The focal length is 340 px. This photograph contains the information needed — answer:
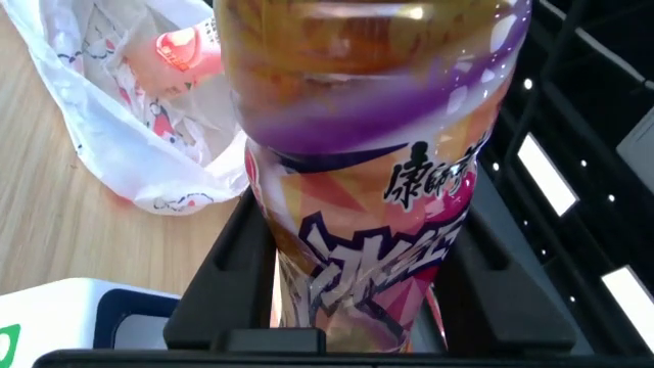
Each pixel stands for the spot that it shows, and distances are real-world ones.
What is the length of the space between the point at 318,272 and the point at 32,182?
236mm

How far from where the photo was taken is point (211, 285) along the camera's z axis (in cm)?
7.6

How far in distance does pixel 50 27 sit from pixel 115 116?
7.6 cm

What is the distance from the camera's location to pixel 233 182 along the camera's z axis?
1.226 ft

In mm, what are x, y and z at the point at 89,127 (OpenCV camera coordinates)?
(-174, -43, 247)

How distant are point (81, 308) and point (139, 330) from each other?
1.42 inches

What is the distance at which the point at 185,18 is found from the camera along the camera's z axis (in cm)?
40.1

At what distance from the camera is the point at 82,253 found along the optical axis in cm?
23.7

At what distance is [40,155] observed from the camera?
231 mm

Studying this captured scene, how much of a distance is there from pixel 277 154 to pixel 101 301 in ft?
0.47

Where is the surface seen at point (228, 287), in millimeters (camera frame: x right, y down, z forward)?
(-21, 24, 76)

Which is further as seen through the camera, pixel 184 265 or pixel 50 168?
pixel 184 265

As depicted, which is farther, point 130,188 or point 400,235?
point 130,188

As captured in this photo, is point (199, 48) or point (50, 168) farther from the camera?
point (199, 48)

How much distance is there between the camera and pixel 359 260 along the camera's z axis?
0.08 metres

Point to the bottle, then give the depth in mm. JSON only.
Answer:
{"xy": [368, 204], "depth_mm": 71}

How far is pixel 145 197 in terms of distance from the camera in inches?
11.06

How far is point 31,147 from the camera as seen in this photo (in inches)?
8.92
